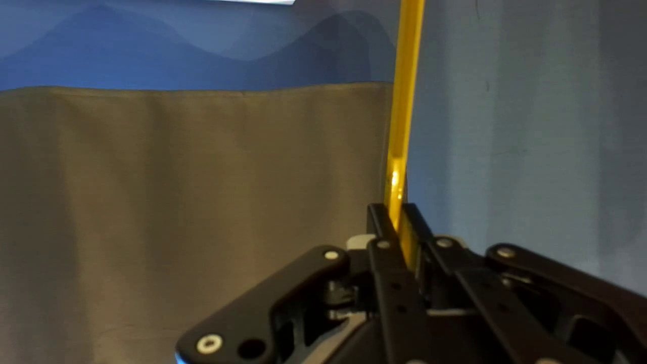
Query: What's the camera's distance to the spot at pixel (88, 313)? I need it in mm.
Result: 432mm
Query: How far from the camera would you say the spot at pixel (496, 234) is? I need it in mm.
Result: 703mm
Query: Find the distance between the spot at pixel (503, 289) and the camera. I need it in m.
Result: 0.095m
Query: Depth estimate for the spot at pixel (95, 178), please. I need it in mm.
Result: 414mm
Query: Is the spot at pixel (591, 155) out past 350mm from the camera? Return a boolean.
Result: True
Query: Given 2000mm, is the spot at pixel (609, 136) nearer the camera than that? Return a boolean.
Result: True
